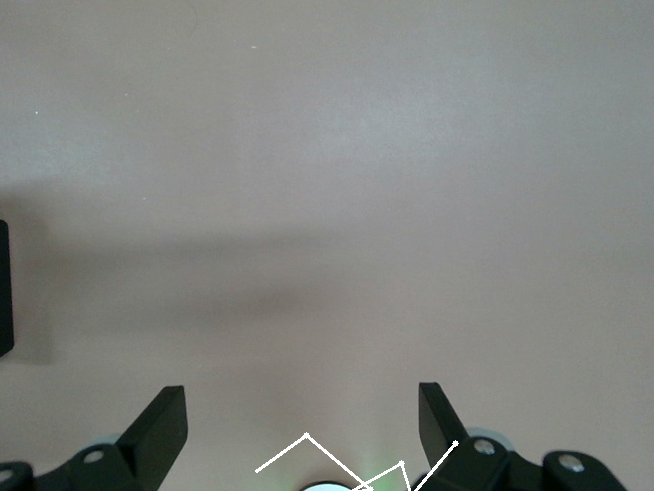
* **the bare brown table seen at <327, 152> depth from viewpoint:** 59.9 centimetres
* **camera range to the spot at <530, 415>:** 68.2 centimetres
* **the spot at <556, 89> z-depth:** 57.8 centimetres
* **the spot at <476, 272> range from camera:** 63.3 centimetres
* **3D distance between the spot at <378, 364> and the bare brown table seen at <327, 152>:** 35.7 centimetres
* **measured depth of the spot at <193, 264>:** 63.4 centimetres
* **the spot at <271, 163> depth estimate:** 60.2 centimetres
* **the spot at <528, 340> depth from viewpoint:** 65.4 centimetres
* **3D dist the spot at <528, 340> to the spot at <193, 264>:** 56.5 centimetres
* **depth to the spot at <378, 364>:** 66.5 centimetres
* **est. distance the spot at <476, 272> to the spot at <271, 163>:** 36.7 centimetres
